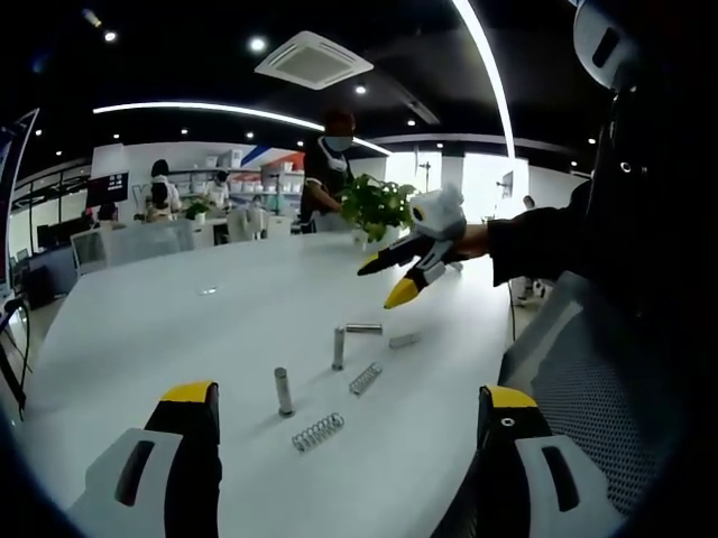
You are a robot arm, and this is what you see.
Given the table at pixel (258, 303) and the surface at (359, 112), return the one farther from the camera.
The surface at (359, 112).
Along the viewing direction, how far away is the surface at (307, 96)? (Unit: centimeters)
318.2 centimeters.
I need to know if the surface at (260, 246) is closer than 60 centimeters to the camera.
Nope.
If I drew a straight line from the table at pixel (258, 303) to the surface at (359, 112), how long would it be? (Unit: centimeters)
477.7 centimeters.
